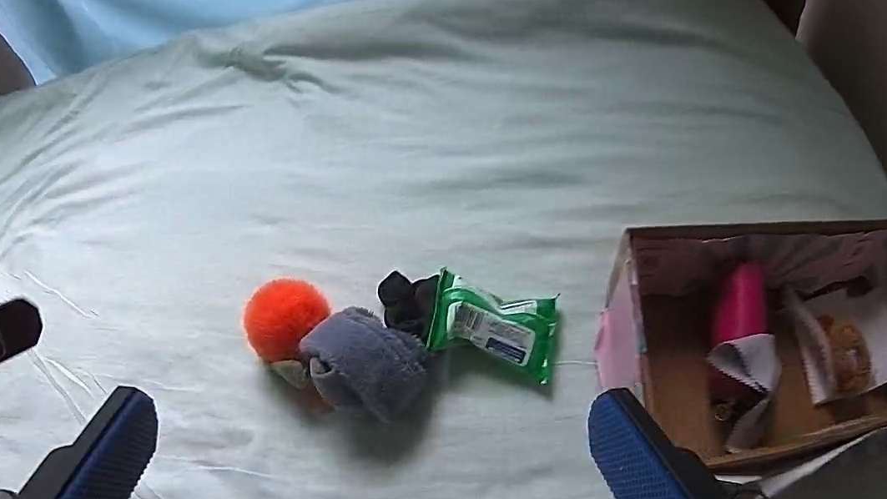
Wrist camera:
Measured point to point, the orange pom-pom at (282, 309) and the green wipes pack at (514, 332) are 184 mm apart.
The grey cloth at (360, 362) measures 96 mm across.
